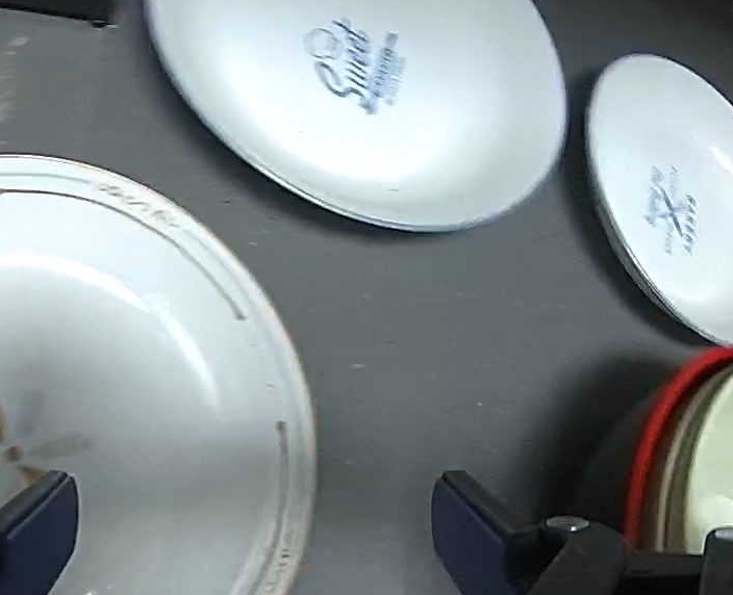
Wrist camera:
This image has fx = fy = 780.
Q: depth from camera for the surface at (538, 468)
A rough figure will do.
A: Roughly 33 centimetres
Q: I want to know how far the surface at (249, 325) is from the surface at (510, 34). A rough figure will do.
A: Roughly 21 centimetres
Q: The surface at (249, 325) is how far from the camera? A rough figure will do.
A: Roughly 27 centimetres
